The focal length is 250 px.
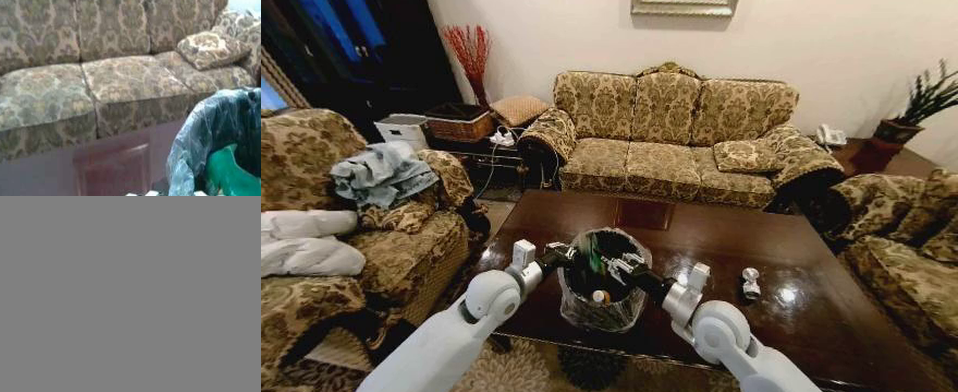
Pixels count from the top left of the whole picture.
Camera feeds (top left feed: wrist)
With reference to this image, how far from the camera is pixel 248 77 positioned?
5.349 ft

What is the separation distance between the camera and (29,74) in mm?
1631

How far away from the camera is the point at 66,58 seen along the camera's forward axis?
5.899 ft

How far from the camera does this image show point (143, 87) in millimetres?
1439

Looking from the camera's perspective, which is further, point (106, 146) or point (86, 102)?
point (86, 102)

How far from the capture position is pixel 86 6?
1812 mm

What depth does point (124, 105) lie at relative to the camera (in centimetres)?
136.5

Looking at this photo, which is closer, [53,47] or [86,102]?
[86,102]

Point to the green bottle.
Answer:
[241,184]

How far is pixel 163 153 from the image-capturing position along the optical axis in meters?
0.906

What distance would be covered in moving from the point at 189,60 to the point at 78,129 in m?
0.875

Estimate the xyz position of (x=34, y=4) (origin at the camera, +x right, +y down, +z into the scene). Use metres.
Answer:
(-0.617, -0.452, 1.708)

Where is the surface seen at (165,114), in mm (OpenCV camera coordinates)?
(201, 71, 1444)

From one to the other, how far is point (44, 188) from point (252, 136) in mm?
677

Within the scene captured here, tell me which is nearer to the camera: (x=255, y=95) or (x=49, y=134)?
(x=255, y=95)

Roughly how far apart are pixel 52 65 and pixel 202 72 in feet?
3.311

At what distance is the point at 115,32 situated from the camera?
1880 millimetres

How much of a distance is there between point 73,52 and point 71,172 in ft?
3.530
